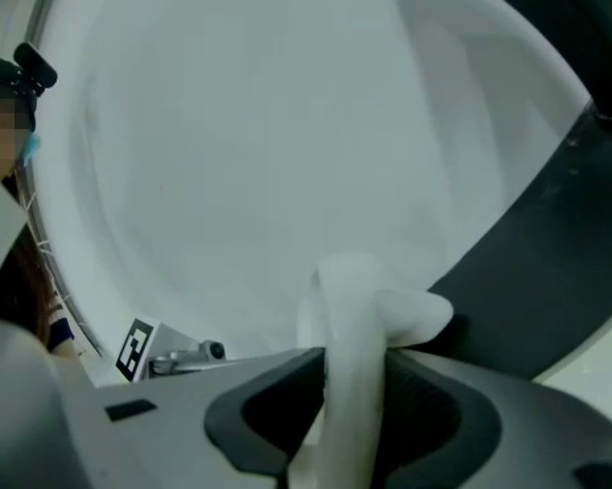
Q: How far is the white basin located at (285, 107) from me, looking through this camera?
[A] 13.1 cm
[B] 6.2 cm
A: A
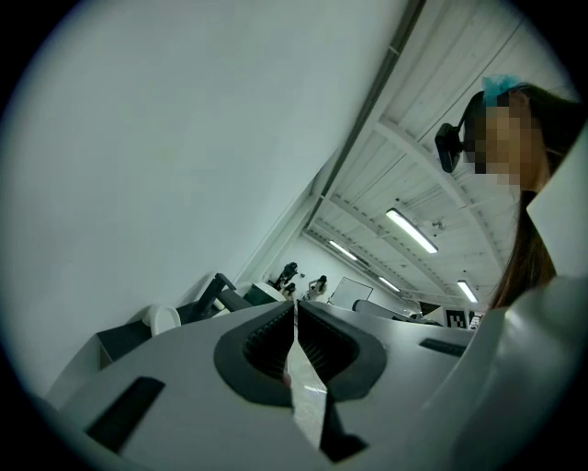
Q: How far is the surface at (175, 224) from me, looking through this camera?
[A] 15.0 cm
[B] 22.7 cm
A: B
